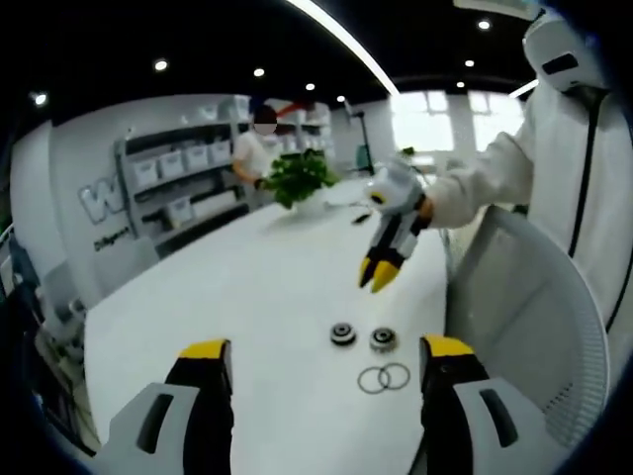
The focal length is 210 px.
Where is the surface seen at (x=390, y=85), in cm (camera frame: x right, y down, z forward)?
(149.1, -341.8, 345.4)

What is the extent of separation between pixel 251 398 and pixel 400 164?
397mm

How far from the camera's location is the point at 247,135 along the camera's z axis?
152.4cm

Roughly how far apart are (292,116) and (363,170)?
7.017 feet

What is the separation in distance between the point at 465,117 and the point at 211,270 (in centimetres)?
555.9

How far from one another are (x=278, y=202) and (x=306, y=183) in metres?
0.16

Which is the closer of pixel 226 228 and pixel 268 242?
pixel 268 242

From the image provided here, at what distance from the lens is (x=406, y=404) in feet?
0.62

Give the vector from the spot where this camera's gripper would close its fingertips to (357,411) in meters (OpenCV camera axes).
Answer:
(0.041, 0.152, 0.082)

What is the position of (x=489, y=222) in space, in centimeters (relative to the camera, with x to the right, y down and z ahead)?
(30.3, -3.7, 29.1)

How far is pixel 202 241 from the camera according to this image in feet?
3.32

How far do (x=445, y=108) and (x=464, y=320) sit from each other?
5.41 meters

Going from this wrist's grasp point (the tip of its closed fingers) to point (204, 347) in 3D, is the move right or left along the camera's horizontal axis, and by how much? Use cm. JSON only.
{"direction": "left", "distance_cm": 6.3}

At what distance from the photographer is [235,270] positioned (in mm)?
626

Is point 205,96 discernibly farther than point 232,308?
Yes

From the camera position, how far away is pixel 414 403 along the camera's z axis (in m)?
0.19

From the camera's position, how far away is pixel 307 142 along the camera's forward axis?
3846mm

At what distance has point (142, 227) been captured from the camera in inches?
73.80

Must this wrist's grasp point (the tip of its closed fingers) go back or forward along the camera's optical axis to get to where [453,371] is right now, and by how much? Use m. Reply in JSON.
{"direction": "back", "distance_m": 0.049}

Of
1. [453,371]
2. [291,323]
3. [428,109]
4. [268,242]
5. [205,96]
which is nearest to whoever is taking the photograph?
[453,371]

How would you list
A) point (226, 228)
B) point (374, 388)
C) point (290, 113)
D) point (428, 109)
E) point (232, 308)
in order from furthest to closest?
point (428, 109) > point (290, 113) > point (226, 228) > point (232, 308) > point (374, 388)

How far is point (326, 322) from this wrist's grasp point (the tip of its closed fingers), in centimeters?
26.4

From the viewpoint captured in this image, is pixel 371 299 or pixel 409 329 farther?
pixel 371 299

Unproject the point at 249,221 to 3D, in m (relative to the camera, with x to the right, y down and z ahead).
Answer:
(-0.437, -0.130, 1.220)

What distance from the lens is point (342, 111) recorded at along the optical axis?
457.9cm

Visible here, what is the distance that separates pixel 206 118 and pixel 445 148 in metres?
4.80

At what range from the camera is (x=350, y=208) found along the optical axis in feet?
3.40
